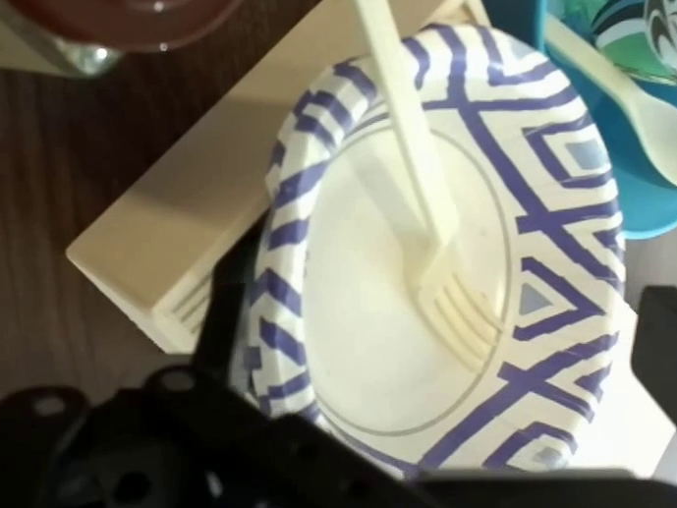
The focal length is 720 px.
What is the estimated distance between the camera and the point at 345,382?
0.199m

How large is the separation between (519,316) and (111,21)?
188 mm

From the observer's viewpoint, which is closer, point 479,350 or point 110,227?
point 110,227

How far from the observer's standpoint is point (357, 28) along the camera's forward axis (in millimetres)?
218

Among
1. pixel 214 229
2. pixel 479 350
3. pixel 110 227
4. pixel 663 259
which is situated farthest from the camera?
pixel 663 259

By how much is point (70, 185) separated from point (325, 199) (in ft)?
0.256

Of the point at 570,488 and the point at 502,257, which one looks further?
the point at 502,257

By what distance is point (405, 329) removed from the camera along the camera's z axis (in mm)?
217

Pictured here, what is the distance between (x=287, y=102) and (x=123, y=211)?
57 millimetres

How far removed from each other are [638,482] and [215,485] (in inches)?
2.20

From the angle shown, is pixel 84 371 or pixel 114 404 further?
pixel 84 371

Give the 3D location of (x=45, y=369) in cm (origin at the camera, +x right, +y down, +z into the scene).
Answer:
(-8.9, 3.5, 21.6)

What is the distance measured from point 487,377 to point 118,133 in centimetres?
14.3

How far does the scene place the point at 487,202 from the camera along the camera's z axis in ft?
0.794

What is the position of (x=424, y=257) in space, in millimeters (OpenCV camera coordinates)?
(25, 1, 212)

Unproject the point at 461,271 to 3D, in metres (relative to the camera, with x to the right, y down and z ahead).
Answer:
(0.039, 0.006, 0.234)

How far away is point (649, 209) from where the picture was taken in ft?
1.001

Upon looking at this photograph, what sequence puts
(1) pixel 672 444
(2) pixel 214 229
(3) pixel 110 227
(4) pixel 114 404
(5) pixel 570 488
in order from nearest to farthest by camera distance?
1. (5) pixel 570 488
2. (4) pixel 114 404
3. (2) pixel 214 229
4. (3) pixel 110 227
5. (1) pixel 672 444

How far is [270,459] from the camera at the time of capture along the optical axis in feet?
0.292

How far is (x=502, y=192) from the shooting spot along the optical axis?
24.6 centimetres

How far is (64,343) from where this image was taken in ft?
0.715

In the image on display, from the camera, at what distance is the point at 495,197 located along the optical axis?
0.245m

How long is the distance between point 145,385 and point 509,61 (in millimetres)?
143
